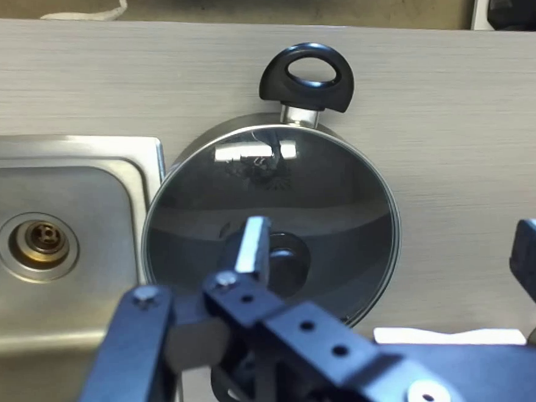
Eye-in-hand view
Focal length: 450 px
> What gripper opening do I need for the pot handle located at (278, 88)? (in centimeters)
7.8 centimeters
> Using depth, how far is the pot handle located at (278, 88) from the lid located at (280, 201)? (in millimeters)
112 millimeters
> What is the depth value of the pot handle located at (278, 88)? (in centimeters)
39.3 centimeters
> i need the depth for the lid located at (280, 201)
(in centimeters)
44.1 centimeters
